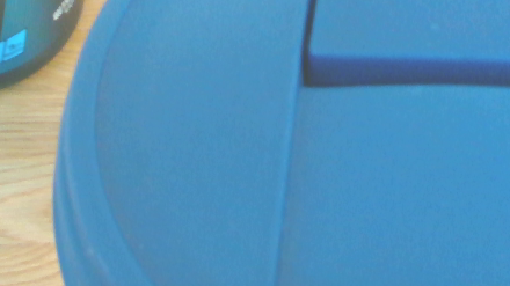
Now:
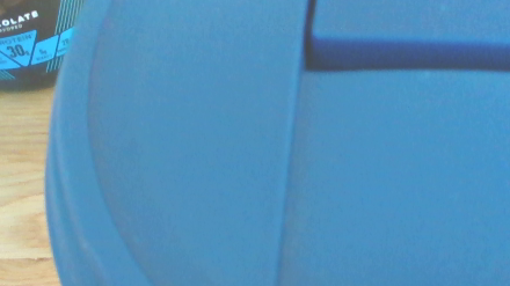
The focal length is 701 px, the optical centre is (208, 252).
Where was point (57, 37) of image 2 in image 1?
[3, 43]
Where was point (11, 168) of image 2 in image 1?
out of view
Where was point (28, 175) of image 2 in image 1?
out of view
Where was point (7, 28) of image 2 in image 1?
out of view
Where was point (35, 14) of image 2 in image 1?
out of view
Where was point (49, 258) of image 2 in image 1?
out of view
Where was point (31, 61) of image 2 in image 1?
out of view
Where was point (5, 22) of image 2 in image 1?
out of view
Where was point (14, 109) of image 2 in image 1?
out of view
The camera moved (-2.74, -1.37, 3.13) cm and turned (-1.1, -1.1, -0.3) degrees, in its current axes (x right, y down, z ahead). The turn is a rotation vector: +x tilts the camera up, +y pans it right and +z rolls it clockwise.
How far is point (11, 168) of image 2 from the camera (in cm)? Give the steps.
Match in image 1: out of view, so can't triangulate
Estimated depth ~ 35.4 cm
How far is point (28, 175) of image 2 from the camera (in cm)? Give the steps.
Match in image 1: out of view, so can't triangulate
Estimated depth ~ 35.1 cm
